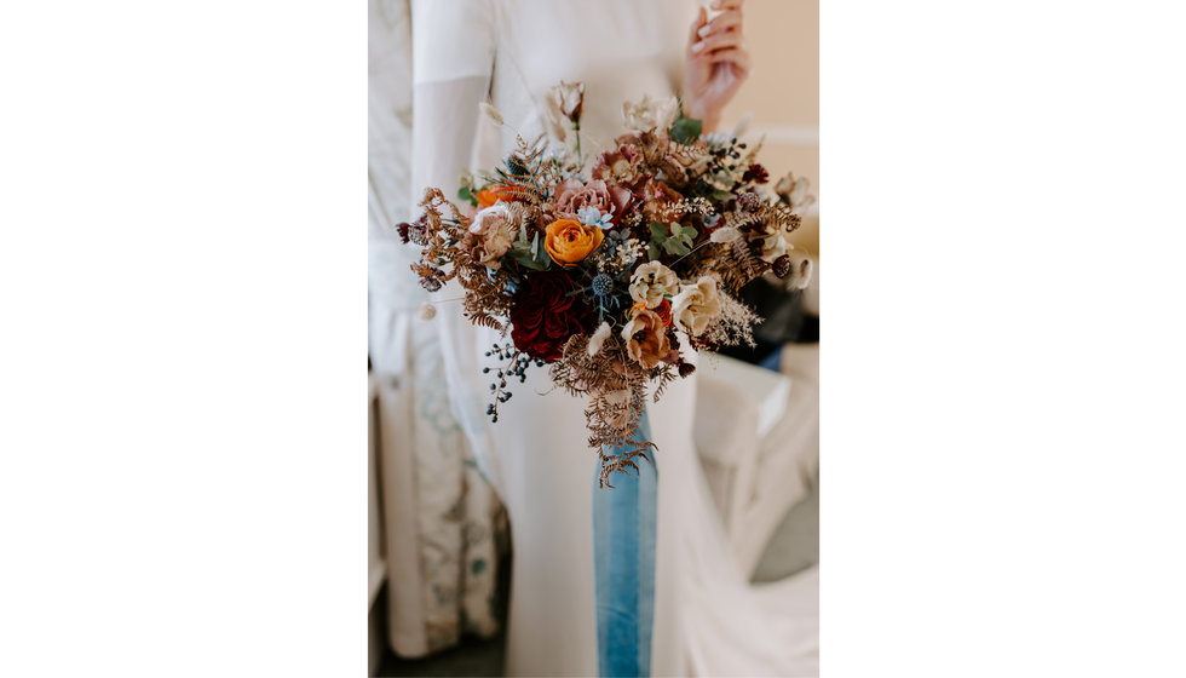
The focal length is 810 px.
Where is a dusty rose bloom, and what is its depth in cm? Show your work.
Position in the image: (589, 197)
Opposite edges: (553, 196), (629, 200)
Apparent size = sqrt((629 - 553)^2 + (200 - 196)^2) = 76 px
Physical size: about 8.5 cm
Distance = focal length * physical size / apparent size = 810 * 8.5 / 76 = 90.6 cm
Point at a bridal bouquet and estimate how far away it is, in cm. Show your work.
Position in the image: (609, 257)
Opposite edges: (424, 311), (812, 199)
Apparent size = sqrt((812 - 424)^2 + (311 - 199)^2) = 404 px
Physical size: about 44.6 cm
Distance = focal length * physical size / apparent size = 810 * 44.6 / 404 = 89.4 cm
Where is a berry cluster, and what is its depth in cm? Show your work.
Position in the image: (506, 373)
Opposite edges: (490, 420), (516, 349)
Apparent size = sqrt((516 - 490)^2 + (420 - 349)^2) = 76 px
Physical size: about 8.6 cm
Distance = focal length * physical size / apparent size = 810 * 8.6 / 76 = 91.7 cm
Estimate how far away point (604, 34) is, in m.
1.12
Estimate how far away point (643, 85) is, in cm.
115.3
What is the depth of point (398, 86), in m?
1.14
